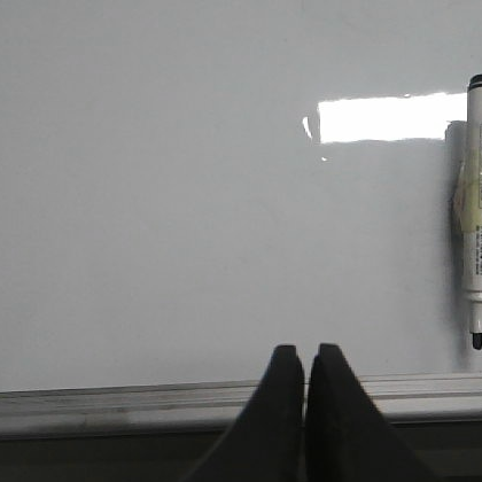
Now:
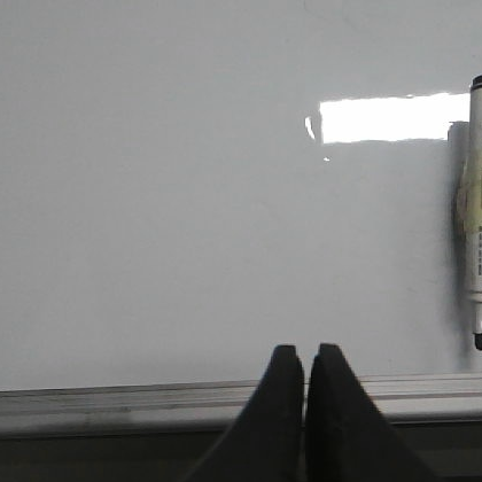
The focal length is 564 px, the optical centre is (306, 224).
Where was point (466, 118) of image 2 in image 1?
[463, 118]
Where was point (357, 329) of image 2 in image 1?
[355, 329]
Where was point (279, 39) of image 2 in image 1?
[276, 39]
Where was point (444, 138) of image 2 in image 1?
[442, 137]
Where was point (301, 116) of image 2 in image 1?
[298, 116]
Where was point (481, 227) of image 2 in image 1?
[478, 227]
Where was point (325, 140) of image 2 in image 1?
[323, 140]
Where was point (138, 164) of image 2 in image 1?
[135, 165]
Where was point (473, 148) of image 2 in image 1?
[470, 147]
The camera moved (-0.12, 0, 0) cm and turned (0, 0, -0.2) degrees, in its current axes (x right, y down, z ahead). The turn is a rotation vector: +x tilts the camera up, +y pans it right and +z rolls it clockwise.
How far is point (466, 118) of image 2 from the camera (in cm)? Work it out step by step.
Same point in image 1: (463, 118)
Lens distortion: small
Corrected for the turn = (463, 118) rotated by (0, 0, 0.2) degrees = (463, 119)
Shift in x = 463 - 466 = -3 px, too small to triangulate
Depth ≈ 32.0 cm
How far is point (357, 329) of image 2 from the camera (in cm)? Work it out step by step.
Same point in image 1: (355, 329)
Lens distortion: small
Corrected for the turn = (355, 329) rotated by (0, 0, 0.2) degrees = (355, 329)
Shift in x = 355 - 357 = -2 px, too small to triangulate
Depth ≈ 28.4 cm
